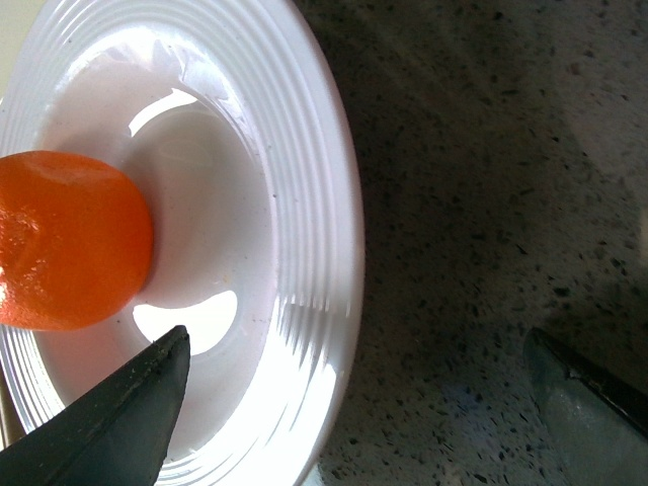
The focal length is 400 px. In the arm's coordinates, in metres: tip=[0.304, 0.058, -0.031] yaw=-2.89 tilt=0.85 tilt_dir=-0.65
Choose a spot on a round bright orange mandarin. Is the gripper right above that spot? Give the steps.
Round bright orange mandarin: at (75, 218)
Where the gripper would land: (355, 338)
Error right in the image ~ -0.105 m
Error up in the image ~ 0.035 m
Image right, in the arm's axes = (cos(yaw), sin(yaw)) = (cos(-2.89), sin(-2.89)) = (-0.969, -0.249)
Image up, in the arm's axes = (-sin(yaw), cos(yaw)) = (0.249, -0.969)
Move = error right * image right + error up * image up = -0.105 * (-0.969, -0.249) + 0.035 * (0.249, -0.969) = (0.110, -0.008) m
Goal = tip + move = (0.304, 0.058) + (0.110, -0.008) = (0.414, 0.050) m
Distance to move = sqrt(0.110**2 + (-0.008)**2) = 0.110 m
Lined up (within 0.02 m)? 0.110 >= 0.02, so no
